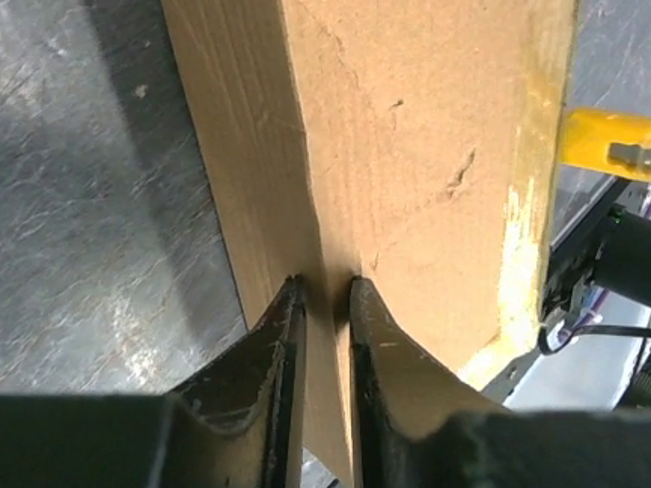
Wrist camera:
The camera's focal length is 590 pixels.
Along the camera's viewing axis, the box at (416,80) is 13.3 cm out.
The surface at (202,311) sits 17.9 cm from the camera.
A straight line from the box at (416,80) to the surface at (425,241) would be 4.7 cm long.
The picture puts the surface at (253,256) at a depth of 16.3 cm.
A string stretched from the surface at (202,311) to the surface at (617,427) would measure 15.5 cm.
